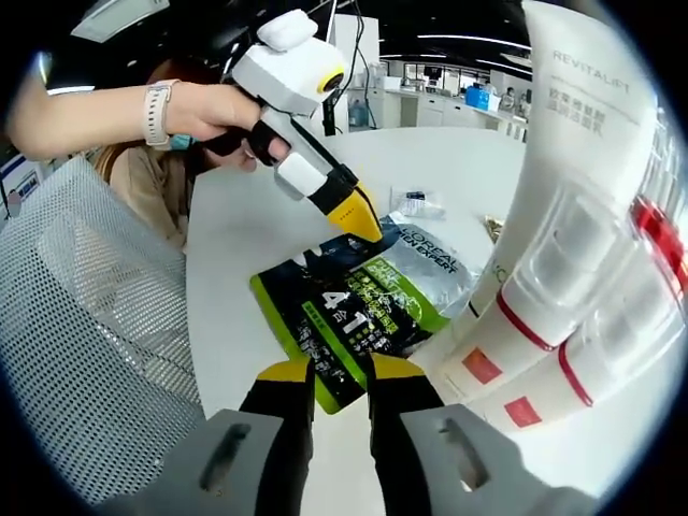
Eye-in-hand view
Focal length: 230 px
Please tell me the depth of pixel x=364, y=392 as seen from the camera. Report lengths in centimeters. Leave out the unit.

10.5

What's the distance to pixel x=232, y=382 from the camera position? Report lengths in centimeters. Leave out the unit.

10.9

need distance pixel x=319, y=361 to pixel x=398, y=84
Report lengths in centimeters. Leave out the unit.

384.7

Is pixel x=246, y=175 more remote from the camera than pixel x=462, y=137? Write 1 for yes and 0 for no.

0

